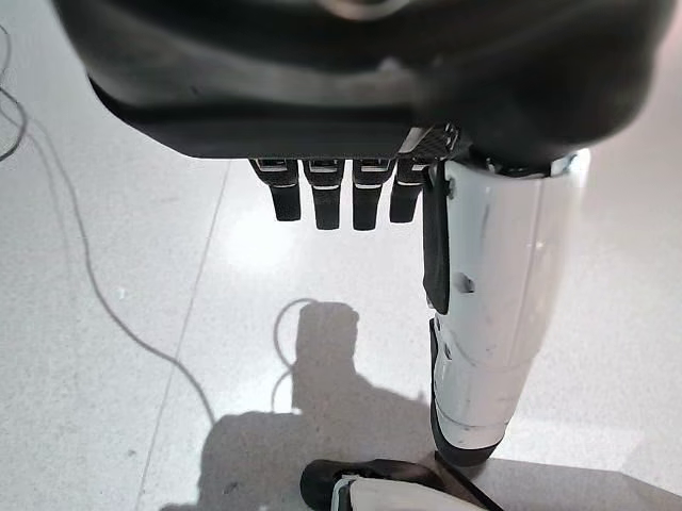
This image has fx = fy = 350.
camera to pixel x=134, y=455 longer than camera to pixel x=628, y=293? no
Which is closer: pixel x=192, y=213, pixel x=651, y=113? pixel x=192, y=213
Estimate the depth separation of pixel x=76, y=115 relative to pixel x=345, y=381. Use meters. around 0.178 m
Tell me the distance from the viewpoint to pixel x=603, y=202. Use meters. around 0.698 m
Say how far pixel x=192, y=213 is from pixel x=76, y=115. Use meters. around 0.350 m
